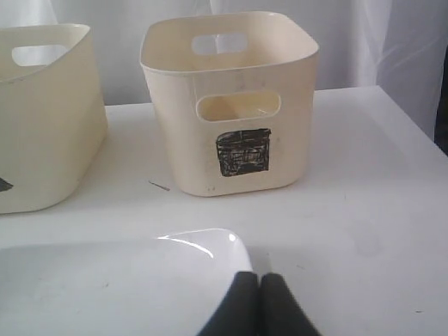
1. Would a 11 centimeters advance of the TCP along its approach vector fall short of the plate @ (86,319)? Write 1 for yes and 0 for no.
1
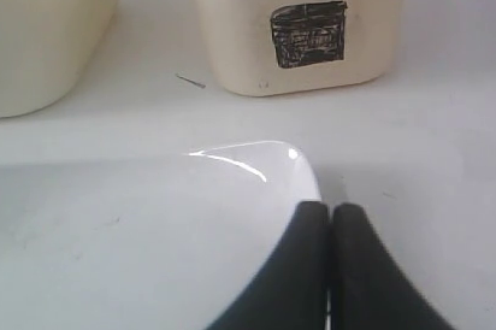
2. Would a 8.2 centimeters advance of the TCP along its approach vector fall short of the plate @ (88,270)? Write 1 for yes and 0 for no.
1
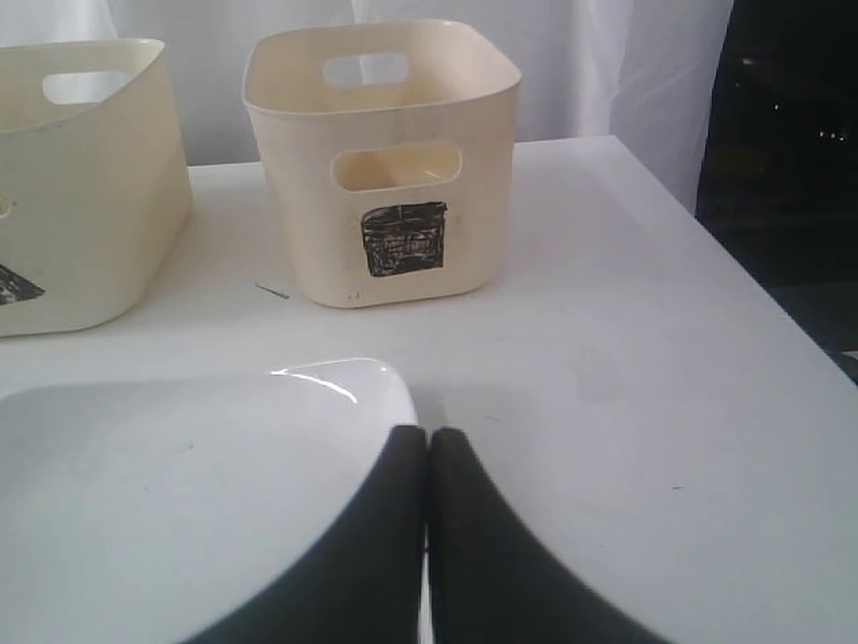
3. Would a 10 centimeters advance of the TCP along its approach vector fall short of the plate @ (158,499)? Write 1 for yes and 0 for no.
1
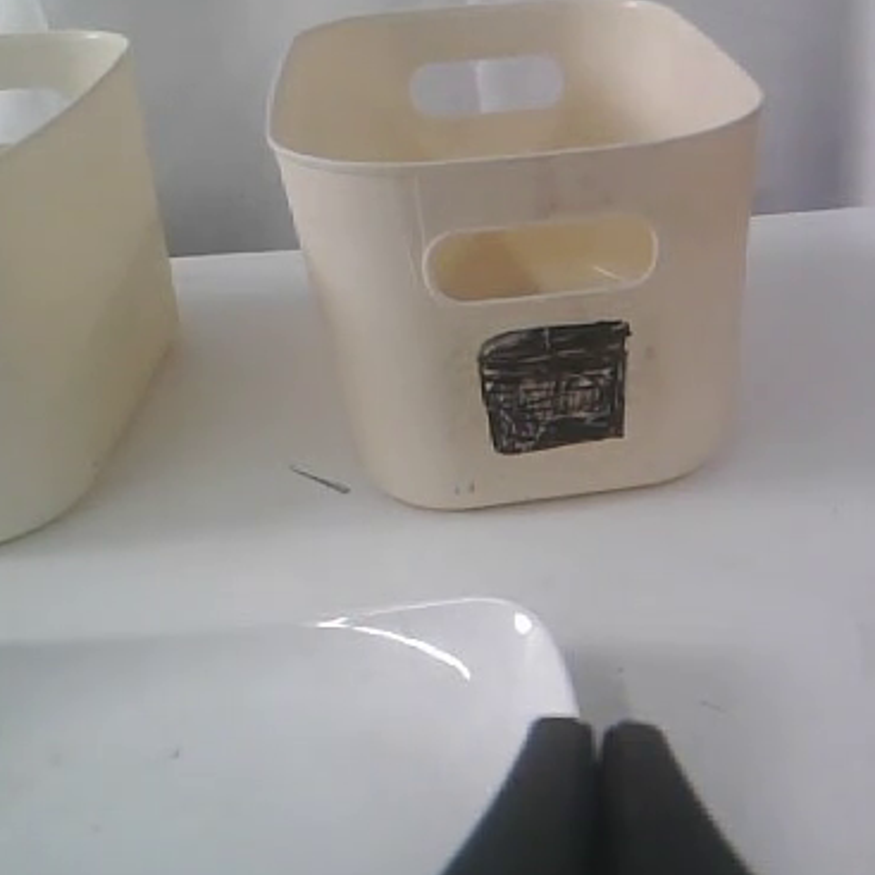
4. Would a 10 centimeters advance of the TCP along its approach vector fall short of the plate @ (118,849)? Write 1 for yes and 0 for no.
1
